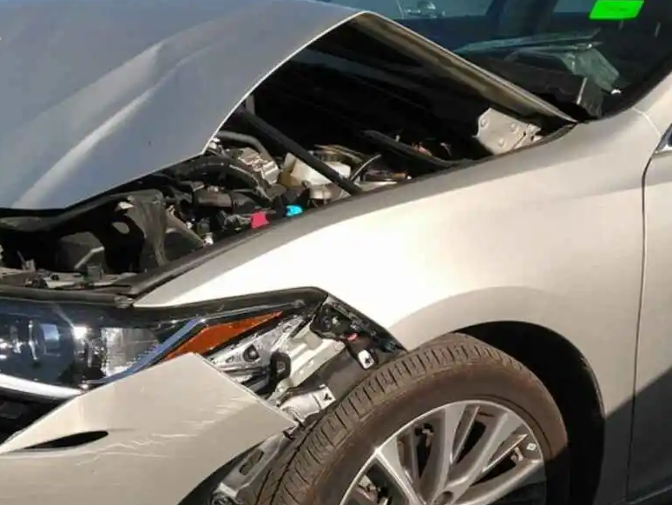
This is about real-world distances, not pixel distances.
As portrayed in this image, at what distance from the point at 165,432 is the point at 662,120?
1.44 meters

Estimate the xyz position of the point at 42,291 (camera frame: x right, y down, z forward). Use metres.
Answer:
(-0.55, 0.08, 2.32)

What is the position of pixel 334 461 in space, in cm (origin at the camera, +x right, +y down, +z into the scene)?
(0, 41, 235)

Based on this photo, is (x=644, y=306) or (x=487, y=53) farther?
(x=487, y=53)

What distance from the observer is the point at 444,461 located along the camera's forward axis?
2.56 metres

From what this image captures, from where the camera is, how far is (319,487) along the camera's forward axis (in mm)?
2352

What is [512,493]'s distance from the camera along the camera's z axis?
271 centimetres

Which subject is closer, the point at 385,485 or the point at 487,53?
the point at 385,485

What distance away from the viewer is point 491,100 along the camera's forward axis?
283cm

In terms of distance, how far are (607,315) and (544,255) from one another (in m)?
0.25

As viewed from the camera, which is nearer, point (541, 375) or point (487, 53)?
point (541, 375)

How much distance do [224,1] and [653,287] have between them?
119 cm

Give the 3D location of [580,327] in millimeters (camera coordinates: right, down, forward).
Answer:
(548, 167, 2677)

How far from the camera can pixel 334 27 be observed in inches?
102

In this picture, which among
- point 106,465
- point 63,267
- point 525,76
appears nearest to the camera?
point 106,465

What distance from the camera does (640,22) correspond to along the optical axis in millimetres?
3175

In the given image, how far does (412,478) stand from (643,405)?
2.25 ft

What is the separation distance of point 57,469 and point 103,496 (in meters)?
0.10

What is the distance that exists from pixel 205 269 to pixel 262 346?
179 mm

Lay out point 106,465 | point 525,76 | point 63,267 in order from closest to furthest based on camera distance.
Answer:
point 106,465 < point 63,267 < point 525,76

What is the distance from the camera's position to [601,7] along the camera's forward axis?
10.8 ft

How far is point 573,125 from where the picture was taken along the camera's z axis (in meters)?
2.83

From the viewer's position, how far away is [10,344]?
2232 mm
